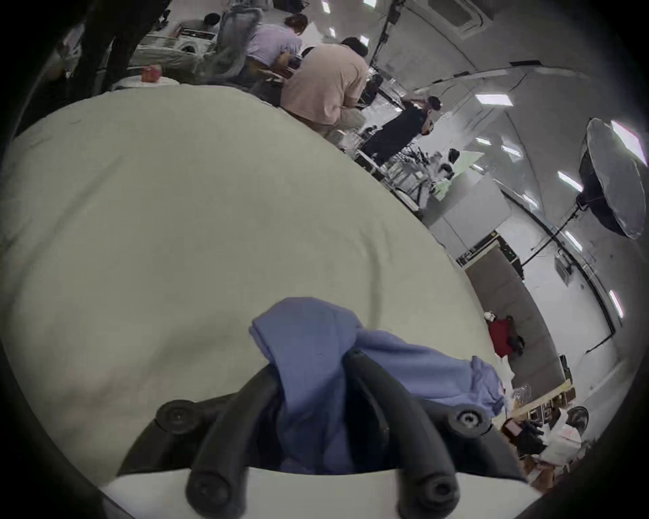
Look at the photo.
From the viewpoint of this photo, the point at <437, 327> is 13in away.
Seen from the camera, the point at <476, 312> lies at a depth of 30in.
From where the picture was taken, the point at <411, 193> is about 130in away.
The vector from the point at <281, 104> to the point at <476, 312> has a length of 66in.
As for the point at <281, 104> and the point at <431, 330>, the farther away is the point at <281, 104>.
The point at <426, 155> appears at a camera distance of 91in.
